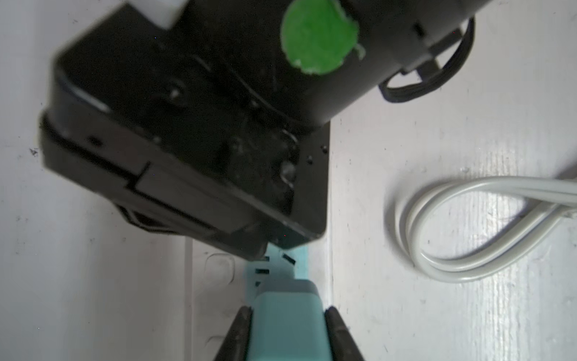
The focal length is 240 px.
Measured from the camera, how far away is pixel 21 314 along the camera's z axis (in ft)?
0.639

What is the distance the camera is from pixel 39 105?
7.79 inches

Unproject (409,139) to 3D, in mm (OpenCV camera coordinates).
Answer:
(73, -23, 148)

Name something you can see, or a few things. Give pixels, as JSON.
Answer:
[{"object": "teal-faced socket", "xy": [265, 266]}]

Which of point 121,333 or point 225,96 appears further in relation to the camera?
point 121,333

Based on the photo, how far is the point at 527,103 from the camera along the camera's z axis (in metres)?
0.138

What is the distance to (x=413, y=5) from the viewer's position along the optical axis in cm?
4.3

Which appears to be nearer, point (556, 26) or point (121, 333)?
point (556, 26)

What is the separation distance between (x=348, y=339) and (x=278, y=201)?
0.048 meters

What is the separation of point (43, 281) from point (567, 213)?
348 millimetres

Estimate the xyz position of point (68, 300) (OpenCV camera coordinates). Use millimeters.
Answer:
(-169, 86, 187)

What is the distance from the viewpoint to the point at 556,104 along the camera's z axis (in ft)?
0.445

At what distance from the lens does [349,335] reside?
78 millimetres

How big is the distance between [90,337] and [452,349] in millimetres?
245

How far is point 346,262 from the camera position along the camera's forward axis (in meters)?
0.153

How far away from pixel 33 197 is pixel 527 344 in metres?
0.349

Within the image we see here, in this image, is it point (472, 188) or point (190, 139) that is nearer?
point (190, 139)

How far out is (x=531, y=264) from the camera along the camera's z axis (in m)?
0.136
